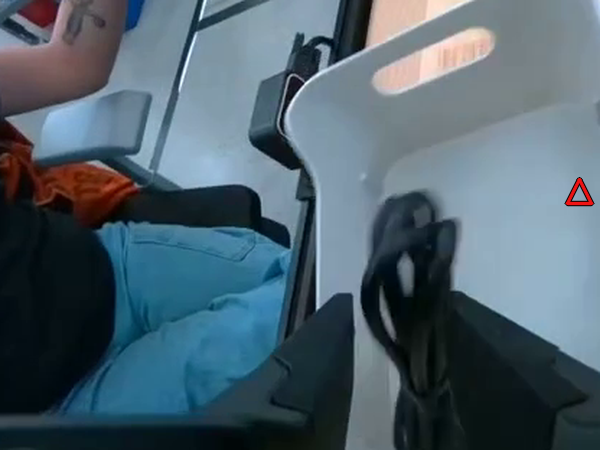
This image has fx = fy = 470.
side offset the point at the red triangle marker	Right by 9.0 cm
